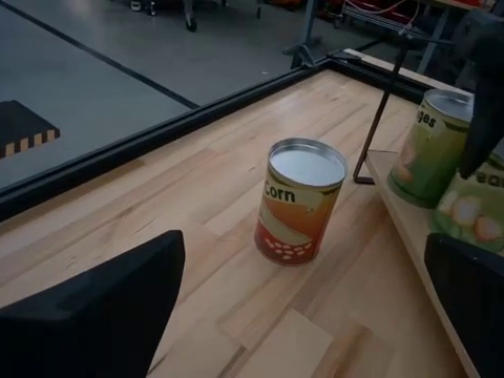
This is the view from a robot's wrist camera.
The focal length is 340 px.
To get the green-labelled can at (427, 162) more centred, should the arm rotate the camera a bit left?
No.

If the picture were rotated 90 degrees clockwise, would the orange-labelled corn can at (306, 164) appear above or below the green-labelled can at (427, 162)?
Above.

